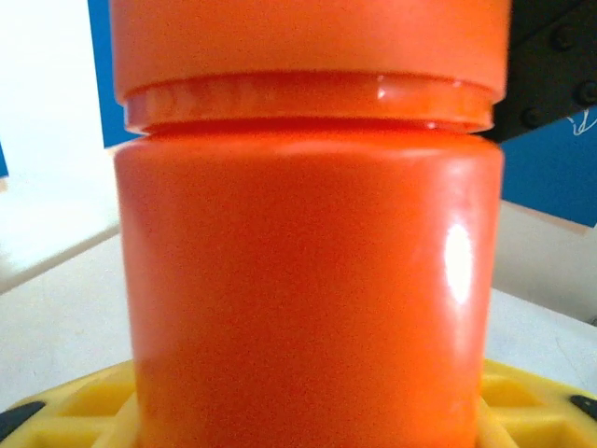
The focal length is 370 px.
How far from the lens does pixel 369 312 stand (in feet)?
0.154

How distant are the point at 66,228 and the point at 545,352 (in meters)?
0.662

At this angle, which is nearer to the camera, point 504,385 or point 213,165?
point 213,165

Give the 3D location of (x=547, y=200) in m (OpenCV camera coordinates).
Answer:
(0.382, -0.036, 0.559)

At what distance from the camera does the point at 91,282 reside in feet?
1.507

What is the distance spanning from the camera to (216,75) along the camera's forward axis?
4.5cm

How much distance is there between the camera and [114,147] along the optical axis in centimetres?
51.9

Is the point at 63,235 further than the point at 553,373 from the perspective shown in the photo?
Yes

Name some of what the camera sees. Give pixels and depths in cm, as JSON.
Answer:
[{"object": "bottle", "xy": [308, 280], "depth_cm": 4.6}]

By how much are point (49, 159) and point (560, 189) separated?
2.307 feet

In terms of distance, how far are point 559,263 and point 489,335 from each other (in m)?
0.207

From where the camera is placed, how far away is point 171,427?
5.4 centimetres

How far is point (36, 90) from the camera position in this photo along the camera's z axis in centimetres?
39.9

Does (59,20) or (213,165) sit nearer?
(213,165)

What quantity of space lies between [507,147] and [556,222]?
0.142m

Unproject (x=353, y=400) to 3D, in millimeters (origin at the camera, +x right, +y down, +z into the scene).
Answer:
(7, 24, 49)

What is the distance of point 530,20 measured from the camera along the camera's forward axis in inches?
3.64

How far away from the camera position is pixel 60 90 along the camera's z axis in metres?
0.421
